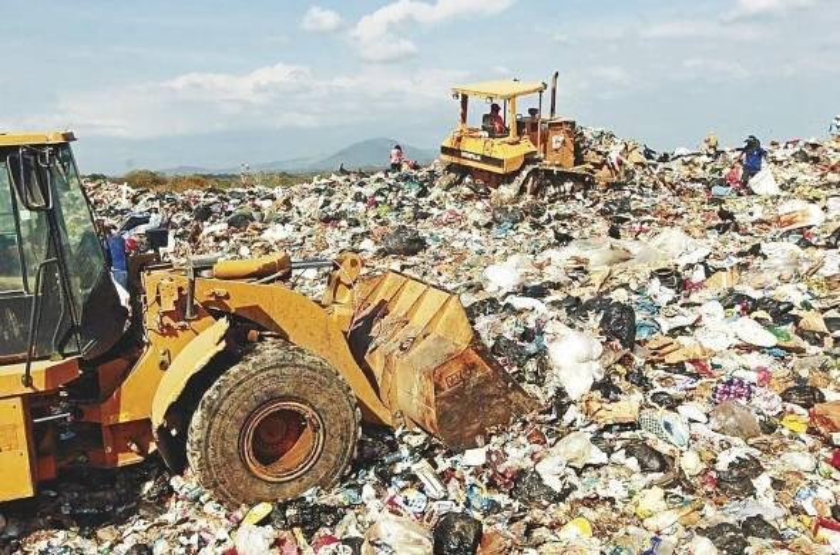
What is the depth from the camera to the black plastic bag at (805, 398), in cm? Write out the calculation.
Edge pixels: (784, 389), (823, 402)
True span parallel to the image plane ≈ 26.8 cm
Apparent span = √((823 − 784)² + (402 − 389)²) = 41 px
Focal length ≈ 770 px
Distance from the camera = focal length × true span ÷ apparent span = 770 × 26.8 ÷ 41 = 503.3 cm
